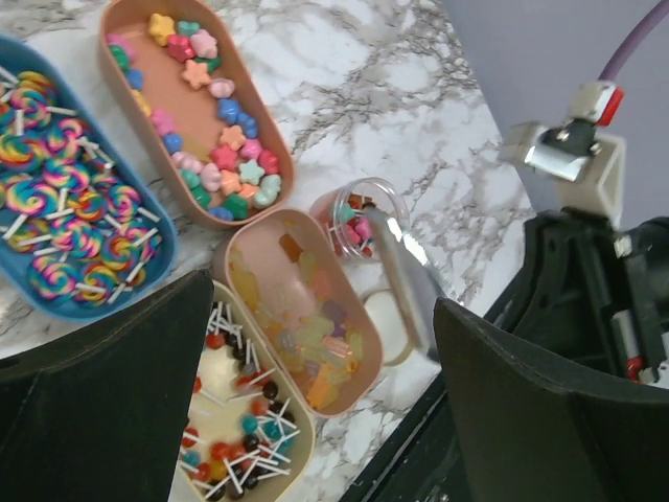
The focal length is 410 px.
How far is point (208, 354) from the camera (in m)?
0.339
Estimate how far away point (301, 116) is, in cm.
42.9
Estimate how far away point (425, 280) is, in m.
0.232
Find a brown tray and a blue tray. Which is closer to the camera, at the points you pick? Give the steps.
Brown tray: at (191, 107), depth ≈ 35.6 cm
Blue tray: at (19, 58), depth ≈ 26.9 cm
Comparison: 26.9 < 35.6
Closer: blue tray
